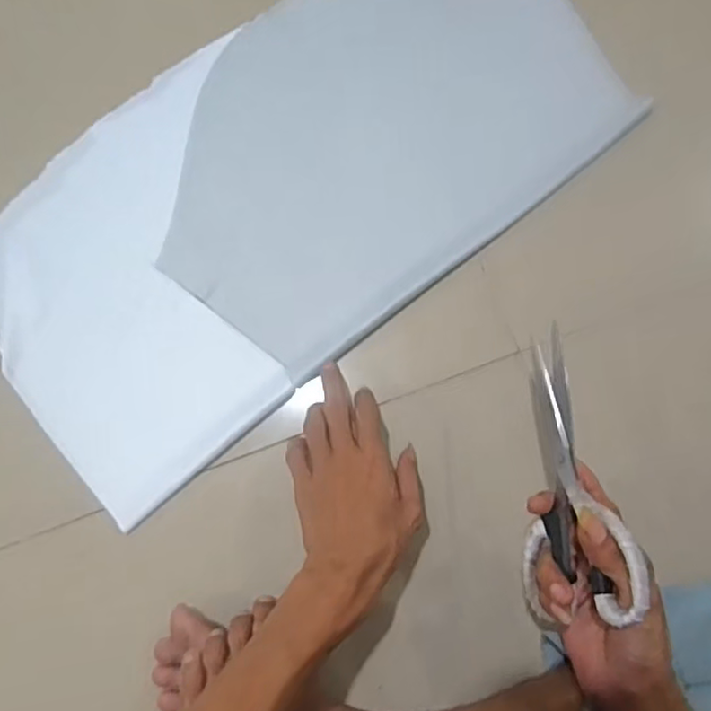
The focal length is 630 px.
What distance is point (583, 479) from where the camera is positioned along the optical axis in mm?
416

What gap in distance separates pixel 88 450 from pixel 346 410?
21.9cm

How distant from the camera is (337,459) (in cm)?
46.5

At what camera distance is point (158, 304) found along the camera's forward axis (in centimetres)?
55.9

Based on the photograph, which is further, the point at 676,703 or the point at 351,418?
the point at 351,418

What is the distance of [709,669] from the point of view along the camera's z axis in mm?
403

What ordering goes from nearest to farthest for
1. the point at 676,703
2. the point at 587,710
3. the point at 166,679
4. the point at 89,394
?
the point at 676,703 → the point at 587,710 → the point at 166,679 → the point at 89,394

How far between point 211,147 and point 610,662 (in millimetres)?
530

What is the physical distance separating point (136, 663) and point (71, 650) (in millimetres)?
51

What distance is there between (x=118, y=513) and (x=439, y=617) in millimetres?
269

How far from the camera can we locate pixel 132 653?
0.503m

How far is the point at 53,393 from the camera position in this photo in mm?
538

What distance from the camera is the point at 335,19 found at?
24.33 inches

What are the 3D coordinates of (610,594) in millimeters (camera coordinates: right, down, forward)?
(160, 151, 386)

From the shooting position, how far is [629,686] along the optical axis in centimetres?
37.9

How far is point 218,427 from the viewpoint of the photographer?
0.539 meters

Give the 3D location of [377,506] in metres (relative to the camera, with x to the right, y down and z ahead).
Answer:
(0.016, 0.106, 0.439)

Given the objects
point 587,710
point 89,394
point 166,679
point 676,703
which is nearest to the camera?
point 676,703

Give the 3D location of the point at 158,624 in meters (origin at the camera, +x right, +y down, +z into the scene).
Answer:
(-0.156, 0.214, 0.507)

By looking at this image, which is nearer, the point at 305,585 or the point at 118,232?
the point at 305,585

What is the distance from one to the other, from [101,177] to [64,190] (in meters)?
0.035

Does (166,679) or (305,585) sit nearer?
(305,585)

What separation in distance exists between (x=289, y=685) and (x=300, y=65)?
53.1 centimetres
